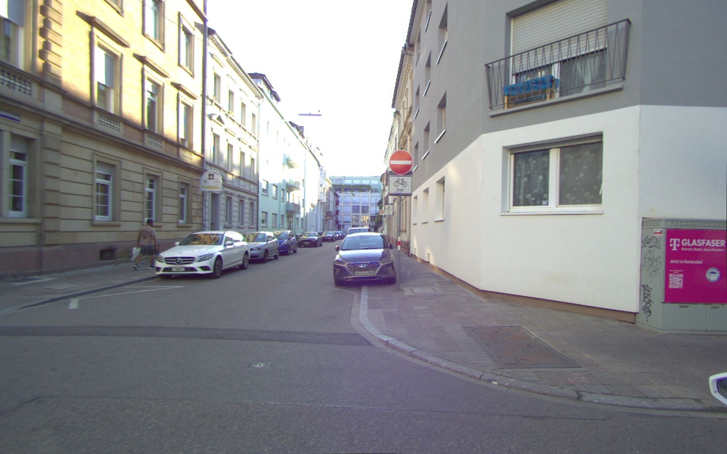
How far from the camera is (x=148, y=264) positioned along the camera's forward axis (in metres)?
13.3

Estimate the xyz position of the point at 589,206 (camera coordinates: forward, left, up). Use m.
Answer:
(6.68, -4.00, 0.40)

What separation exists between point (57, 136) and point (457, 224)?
12043 mm

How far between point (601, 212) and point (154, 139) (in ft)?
56.0

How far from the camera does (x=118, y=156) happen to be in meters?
14.1

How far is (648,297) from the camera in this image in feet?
18.6

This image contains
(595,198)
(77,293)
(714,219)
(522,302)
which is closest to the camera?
(714,219)

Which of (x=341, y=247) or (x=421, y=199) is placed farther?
(x=421, y=199)

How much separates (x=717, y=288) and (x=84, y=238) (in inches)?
638

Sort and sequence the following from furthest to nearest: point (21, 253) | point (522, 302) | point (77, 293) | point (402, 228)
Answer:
point (402, 228), point (21, 253), point (77, 293), point (522, 302)

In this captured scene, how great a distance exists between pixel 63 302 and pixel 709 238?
11440 mm

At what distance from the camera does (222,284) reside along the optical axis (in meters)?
9.71

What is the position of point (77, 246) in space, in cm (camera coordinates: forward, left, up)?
(1204, 933, -51)

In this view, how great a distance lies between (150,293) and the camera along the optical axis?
8535 mm

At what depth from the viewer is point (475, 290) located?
27.5 feet

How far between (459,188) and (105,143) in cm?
1257

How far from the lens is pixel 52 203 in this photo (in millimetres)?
11006

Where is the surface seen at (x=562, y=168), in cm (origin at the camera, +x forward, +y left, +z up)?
(705, -372, 111)

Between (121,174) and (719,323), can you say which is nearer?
(719,323)

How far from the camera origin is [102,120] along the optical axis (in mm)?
13125

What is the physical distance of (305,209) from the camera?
56715 mm

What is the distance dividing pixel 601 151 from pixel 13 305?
11083 mm

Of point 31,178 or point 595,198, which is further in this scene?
point 31,178
